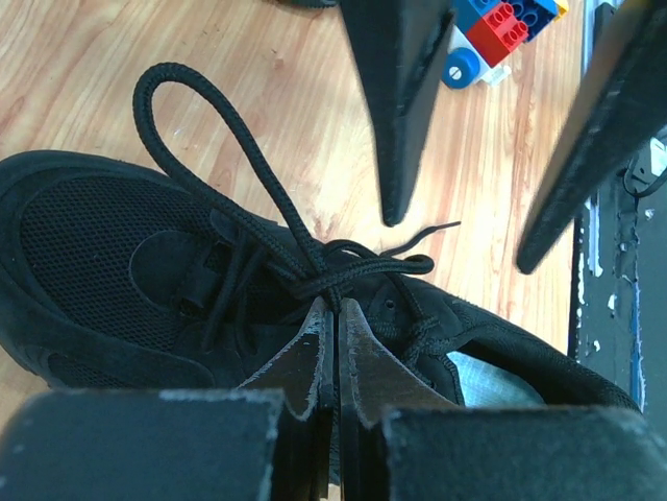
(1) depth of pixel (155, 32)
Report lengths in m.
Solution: 0.253 meters, roughly.
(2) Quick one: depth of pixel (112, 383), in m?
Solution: Estimated at 0.156 meters.
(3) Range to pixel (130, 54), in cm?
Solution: Somewhere near 24.4 centimeters.
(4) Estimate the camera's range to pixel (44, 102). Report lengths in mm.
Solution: About 219 millimeters.
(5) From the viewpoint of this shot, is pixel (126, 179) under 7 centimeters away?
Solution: Nope.
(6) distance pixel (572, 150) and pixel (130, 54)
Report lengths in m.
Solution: Close to 0.232 meters.
